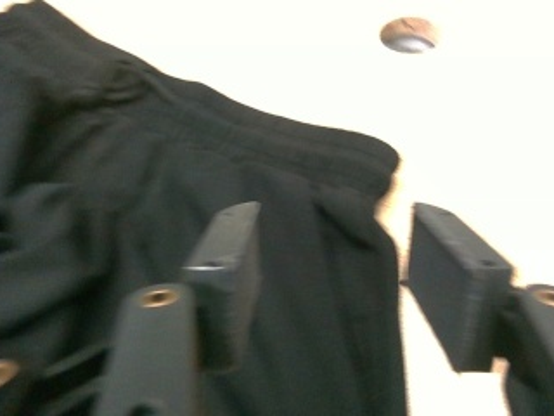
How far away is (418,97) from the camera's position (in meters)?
0.254

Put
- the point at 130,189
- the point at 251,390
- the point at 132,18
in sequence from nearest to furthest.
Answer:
1. the point at 251,390
2. the point at 130,189
3. the point at 132,18

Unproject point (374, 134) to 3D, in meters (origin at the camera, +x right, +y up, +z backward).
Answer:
(0.064, 0.048, -0.243)

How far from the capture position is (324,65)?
28.1 cm

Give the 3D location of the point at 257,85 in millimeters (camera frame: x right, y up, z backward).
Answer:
(-14, 89, -277)

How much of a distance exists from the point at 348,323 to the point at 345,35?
22.3 cm

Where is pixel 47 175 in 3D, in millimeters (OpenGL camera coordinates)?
(-147, 21, -251)

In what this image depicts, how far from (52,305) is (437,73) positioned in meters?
0.279

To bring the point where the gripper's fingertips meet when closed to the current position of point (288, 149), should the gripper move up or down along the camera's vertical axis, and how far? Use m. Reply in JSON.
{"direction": "up", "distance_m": 0.042}

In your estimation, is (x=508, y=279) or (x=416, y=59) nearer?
(x=508, y=279)

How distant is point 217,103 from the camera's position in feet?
0.837

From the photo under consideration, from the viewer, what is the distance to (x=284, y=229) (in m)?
0.209

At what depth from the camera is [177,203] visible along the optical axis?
22.9 centimetres

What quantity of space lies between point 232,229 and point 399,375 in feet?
0.418

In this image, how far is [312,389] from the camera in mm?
171

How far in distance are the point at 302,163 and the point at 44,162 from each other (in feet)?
0.555

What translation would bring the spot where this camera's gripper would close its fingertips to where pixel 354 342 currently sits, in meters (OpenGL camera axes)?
(0.021, -0.059, -0.069)

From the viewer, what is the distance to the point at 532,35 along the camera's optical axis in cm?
27.4

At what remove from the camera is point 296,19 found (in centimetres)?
31.1

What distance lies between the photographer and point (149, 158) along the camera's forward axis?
0.823 feet

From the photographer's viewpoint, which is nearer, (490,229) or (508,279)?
(508,279)

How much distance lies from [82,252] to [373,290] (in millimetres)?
159

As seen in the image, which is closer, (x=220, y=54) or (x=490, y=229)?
(x=490, y=229)

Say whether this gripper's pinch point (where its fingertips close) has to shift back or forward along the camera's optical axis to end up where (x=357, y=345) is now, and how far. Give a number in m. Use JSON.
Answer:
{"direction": "forward", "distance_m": 0.068}

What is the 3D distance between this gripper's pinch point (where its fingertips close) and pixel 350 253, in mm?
95

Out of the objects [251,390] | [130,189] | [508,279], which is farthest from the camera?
[130,189]

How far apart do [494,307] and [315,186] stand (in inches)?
6.32
